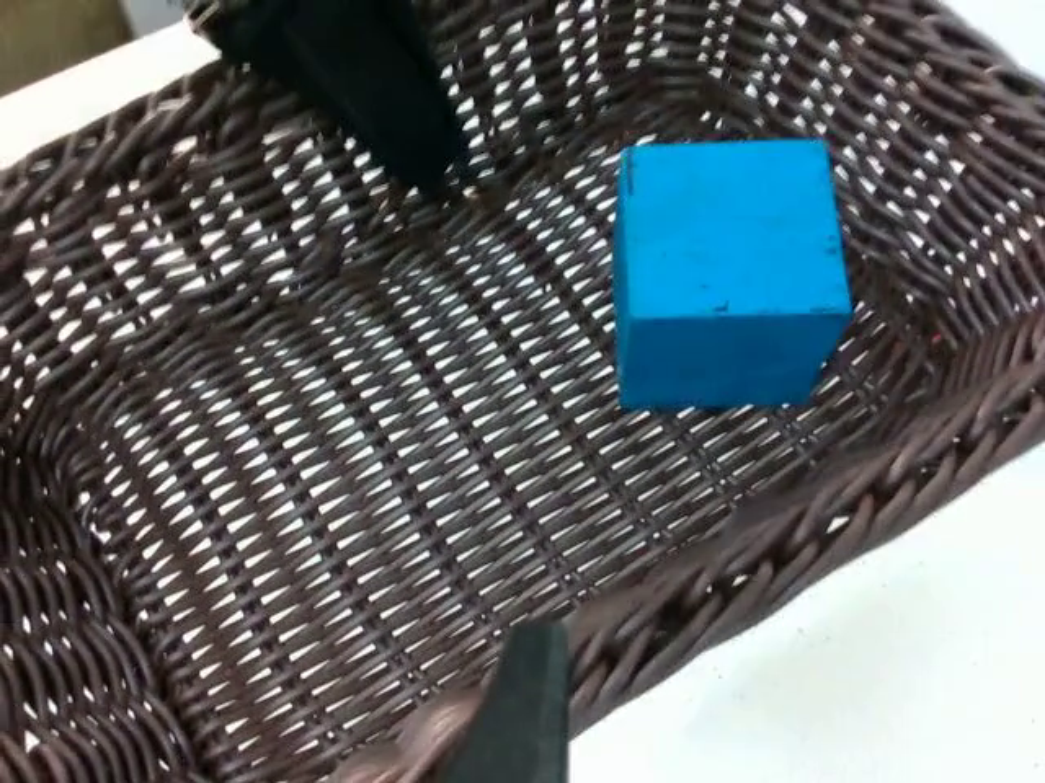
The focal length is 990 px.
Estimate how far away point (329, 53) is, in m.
0.240
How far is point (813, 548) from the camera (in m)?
0.191
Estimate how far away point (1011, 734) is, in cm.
46.9
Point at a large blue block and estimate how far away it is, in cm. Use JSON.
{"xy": [730, 269], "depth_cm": 21.0}
